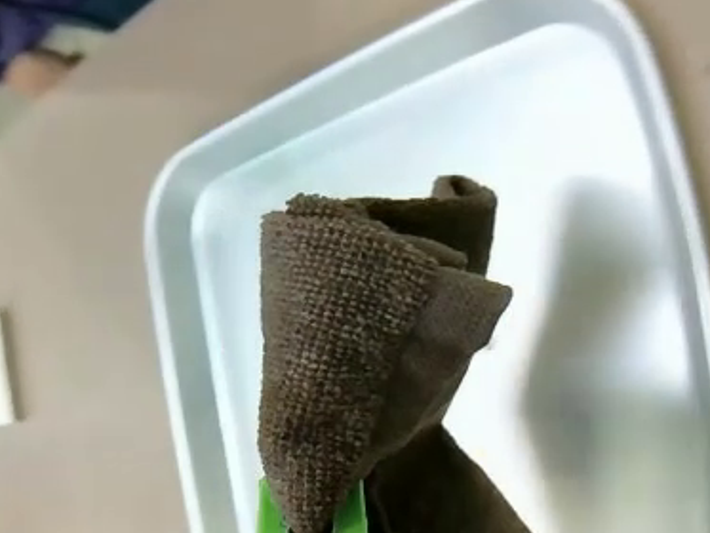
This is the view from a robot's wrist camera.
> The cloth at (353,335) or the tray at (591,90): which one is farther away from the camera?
The tray.
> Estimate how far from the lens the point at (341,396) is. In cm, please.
11.2 centimetres.
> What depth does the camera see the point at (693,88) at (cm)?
24.5 centimetres.
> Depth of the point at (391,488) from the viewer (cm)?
13.9 centimetres.
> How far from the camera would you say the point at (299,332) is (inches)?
4.4 inches.
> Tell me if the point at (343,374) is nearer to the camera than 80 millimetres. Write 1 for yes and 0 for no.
0
